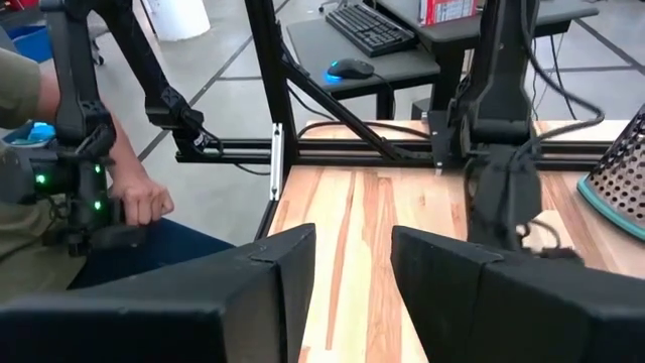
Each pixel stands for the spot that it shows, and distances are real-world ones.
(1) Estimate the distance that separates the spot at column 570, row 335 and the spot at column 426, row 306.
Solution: approx 4.5cm
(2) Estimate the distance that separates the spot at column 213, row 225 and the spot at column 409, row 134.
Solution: approx 142.0cm
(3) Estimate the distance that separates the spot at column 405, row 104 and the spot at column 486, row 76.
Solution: approx 211.3cm
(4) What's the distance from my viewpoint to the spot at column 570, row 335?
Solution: Approximately 4.6cm.
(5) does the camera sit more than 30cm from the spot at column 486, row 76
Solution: Yes.
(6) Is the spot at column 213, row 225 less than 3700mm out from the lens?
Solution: Yes.
